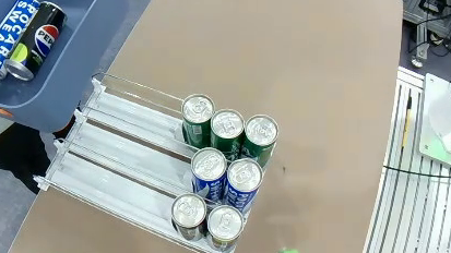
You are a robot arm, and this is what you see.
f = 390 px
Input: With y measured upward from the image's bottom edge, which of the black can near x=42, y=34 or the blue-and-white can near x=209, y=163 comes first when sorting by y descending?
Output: the black can
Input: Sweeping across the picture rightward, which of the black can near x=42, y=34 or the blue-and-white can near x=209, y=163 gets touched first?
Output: the black can
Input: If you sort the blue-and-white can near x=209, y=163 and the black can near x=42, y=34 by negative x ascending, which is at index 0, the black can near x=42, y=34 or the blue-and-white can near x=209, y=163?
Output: the blue-and-white can
